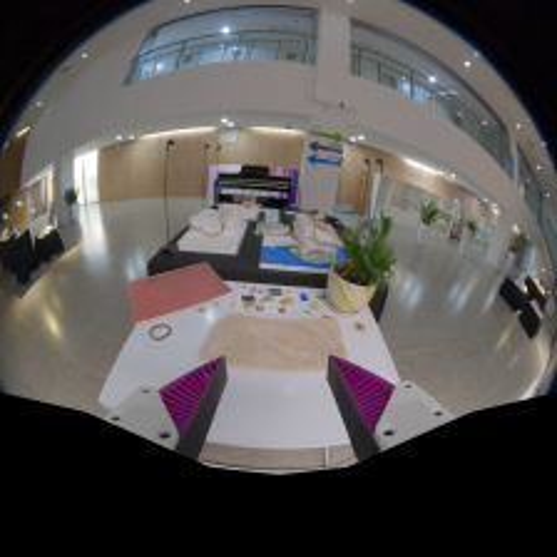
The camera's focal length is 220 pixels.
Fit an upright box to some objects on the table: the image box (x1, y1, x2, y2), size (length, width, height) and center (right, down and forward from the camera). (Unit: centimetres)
- beige cloth mat: [199, 316, 346, 371], [39.6, 17.9, 2.5], [-0.8, 17.6, 60.5] cm

